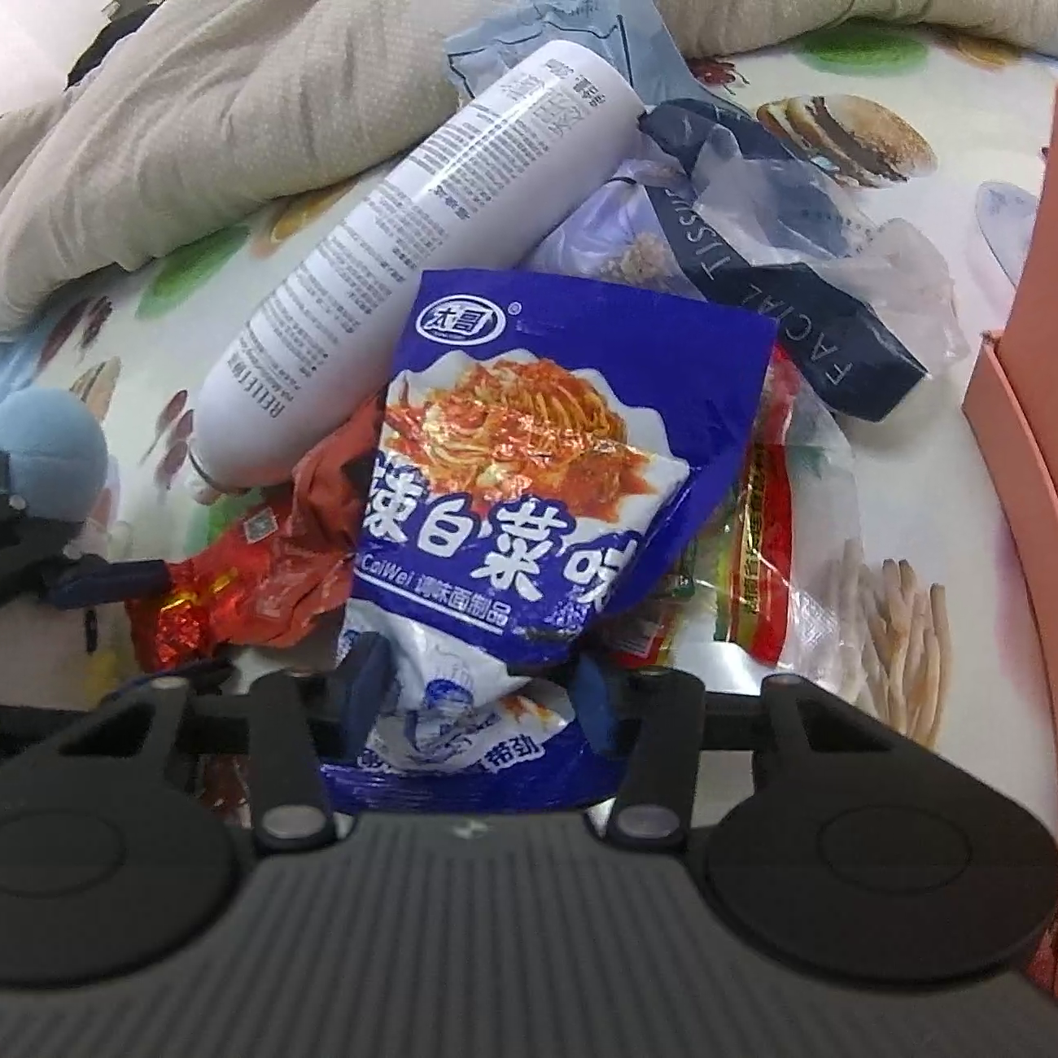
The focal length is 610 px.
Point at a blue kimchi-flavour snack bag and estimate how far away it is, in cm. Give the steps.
Location: (565, 431)
Edges: (363, 523), (655, 580)
Size in pixels = √((655 − 363)² + (580 − 523)²) = 298 px
True size ≈ 7.8 cm
Distance = focal length × true size / size in pixels = 610 × 7.8 / 298 = 16.0 cm
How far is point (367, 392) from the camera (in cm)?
21.7
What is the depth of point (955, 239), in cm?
17.6
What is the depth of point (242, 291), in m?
0.351
